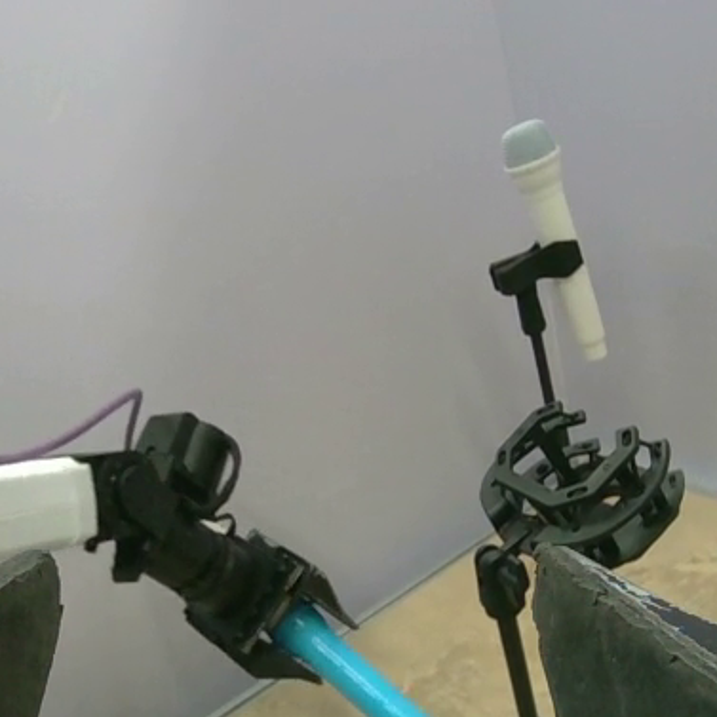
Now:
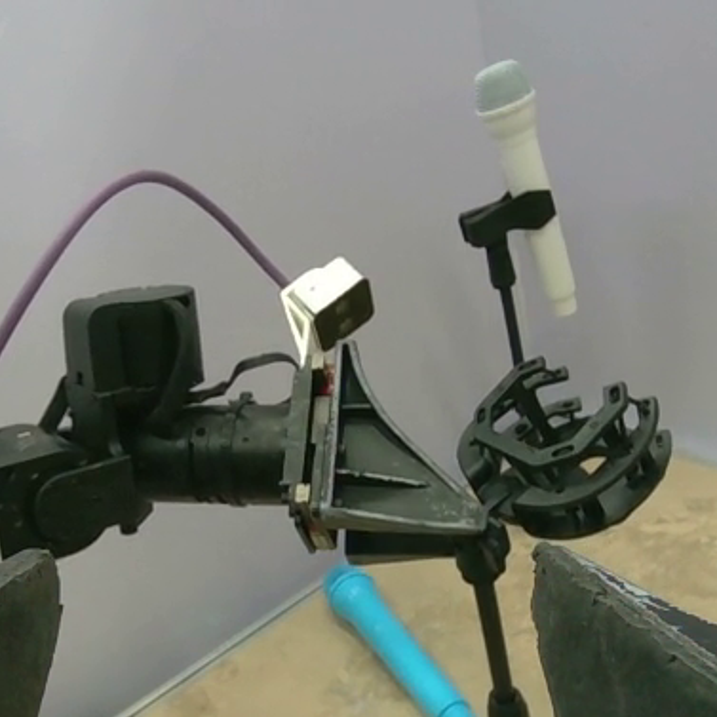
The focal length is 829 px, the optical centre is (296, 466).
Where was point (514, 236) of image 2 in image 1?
[543, 284]
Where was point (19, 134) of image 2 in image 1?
[77, 198]
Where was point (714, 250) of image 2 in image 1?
out of view
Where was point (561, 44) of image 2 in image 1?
[587, 102]
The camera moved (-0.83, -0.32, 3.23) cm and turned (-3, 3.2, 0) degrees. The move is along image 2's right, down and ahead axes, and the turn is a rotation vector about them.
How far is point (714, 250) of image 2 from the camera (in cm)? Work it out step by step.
Match in image 1: out of view, so can't triangulate
Estimated depth ≈ 76.2 cm
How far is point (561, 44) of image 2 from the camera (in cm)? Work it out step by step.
Match in image 1: (587, 102)
Lens distortion: small
With the camera's turn undone = (587, 102) rotated by (3, -3.2, 0) degrees = (542, 56)
Parallax in x = 542 - 561 = -19 px
Pixels from centre = 542 - 296 = 246 px
Depth = (focal length · move right - pixels from centre · move ahead) / parallax = (829 · (-0.83) - 246 · 3.23) / (-19) = (-688.07 - 794.58) / (-19) = -1482.65 / (-19) = 78.0 cm
